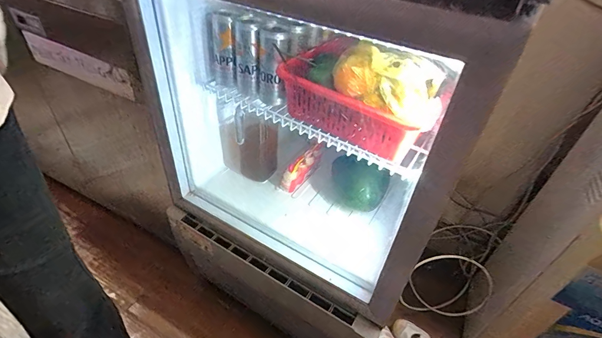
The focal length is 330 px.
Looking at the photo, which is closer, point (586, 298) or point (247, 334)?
point (586, 298)

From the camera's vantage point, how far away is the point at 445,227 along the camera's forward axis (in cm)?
120.0

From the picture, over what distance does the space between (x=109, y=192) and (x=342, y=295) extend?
0.91 metres

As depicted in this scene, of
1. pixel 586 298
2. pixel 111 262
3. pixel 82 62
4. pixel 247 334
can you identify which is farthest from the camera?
pixel 111 262

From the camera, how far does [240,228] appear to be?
75.3 centimetres

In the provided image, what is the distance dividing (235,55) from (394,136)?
0.35 metres

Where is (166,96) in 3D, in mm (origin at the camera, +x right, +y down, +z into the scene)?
(-256, -137, 636)

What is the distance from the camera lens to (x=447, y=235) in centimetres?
120.1

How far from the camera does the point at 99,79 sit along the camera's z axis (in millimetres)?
755

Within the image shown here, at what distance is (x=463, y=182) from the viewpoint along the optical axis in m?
1.12

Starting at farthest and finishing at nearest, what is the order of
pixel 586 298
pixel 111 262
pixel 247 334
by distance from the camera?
1. pixel 111 262
2. pixel 247 334
3. pixel 586 298

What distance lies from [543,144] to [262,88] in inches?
42.84

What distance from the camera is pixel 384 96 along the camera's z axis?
508mm

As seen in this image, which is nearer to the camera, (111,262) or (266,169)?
(266,169)

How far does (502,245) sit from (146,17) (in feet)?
3.70

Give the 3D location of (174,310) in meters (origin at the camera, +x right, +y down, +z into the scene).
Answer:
(-0.382, 0.428, 1.008)

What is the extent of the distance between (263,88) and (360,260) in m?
0.46

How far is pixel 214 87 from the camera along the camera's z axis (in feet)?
2.28

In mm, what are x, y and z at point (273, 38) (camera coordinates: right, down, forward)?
(-49, -231, 591)

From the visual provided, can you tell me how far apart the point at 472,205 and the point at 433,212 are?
0.498 feet

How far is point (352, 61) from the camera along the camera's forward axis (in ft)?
1.66

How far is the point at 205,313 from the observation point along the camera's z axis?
3.317ft

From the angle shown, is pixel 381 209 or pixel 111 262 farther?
pixel 111 262
